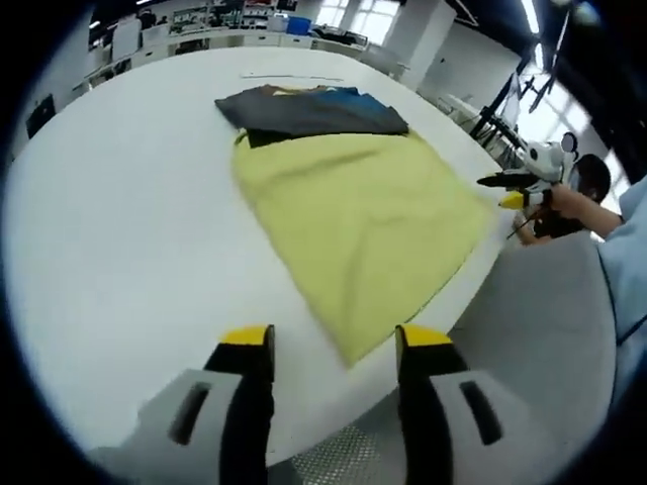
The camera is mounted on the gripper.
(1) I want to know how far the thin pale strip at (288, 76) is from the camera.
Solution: 40.1 centimetres
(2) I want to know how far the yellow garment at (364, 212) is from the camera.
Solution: 21.0 centimetres
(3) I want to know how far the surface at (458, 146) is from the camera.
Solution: 46.0 centimetres
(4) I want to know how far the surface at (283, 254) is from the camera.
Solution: 16.1 centimetres
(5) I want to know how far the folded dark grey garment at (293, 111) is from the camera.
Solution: 27.2 centimetres
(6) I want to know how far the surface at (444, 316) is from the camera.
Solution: 17.4 centimetres
